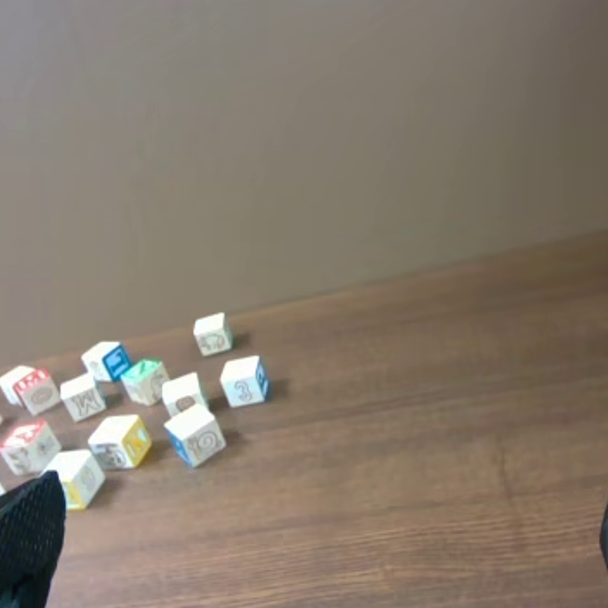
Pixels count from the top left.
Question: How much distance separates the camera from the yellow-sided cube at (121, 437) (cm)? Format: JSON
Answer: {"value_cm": 41.9}

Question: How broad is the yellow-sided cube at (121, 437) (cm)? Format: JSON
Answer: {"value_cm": 4.4}

